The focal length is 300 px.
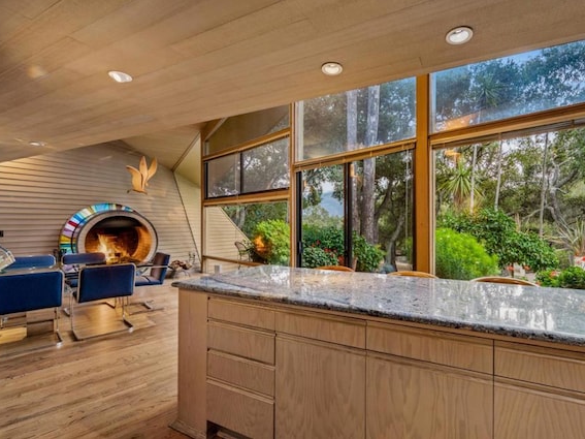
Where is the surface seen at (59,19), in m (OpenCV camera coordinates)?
(-1.15, -0.99, 1.54)

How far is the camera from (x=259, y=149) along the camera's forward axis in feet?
19.8

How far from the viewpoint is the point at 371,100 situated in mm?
4102

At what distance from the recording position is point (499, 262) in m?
3.13

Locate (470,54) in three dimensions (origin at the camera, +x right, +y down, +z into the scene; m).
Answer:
(1.05, -0.97, 1.73)

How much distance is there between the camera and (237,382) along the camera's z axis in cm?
179

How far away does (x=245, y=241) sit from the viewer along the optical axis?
6563 millimetres

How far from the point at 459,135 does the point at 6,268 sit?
19.5 ft

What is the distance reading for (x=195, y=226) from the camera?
8675 millimetres

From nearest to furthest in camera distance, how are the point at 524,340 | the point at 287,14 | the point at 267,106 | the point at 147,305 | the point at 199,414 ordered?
the point at 524,340 → the point at 287,14 → the point at 199,414 → the point at 267,106 → the point at 147,305

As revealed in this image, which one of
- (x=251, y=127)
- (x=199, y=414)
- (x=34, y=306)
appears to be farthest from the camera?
(x=251, y=127)

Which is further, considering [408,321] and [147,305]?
[147,305]

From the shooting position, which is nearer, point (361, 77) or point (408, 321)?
point (408, 321)

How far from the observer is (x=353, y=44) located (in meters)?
1.67

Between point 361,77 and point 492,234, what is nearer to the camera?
point 361,77

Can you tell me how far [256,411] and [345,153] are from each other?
343cm

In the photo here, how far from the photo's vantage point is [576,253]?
8.90 ft

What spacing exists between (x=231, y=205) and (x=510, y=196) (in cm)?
528

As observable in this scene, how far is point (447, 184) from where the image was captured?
3394 mm

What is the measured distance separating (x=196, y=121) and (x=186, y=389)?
2.45 m

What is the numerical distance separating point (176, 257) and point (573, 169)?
7991 millimetres

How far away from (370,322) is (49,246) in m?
7.40

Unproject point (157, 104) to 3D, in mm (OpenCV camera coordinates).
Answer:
(-1188, -1013, 2718)
